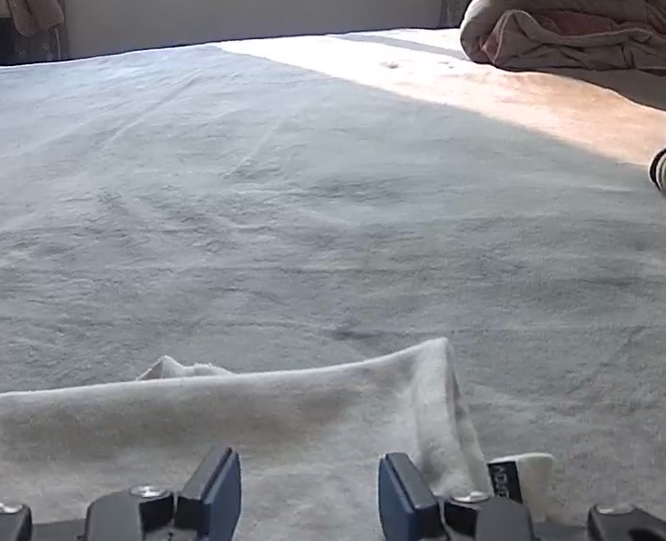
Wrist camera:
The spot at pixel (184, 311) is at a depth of 0.326 meters.
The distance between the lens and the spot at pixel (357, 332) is 0.300 meters.
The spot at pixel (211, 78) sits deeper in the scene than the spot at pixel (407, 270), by 0.613 meters.
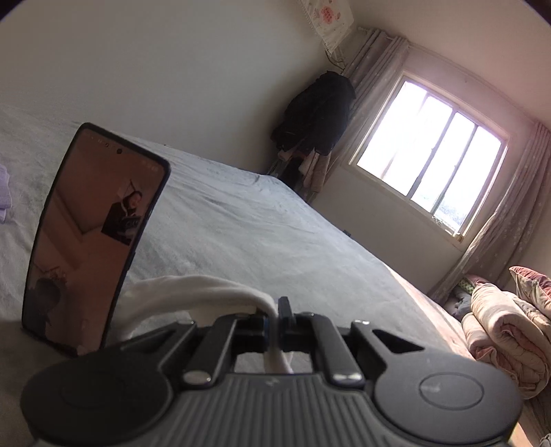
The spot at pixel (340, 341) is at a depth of 0.080 meters.
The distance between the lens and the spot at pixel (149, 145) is 0.800 meters.
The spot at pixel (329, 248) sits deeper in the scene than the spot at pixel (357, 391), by 0.872 meters.
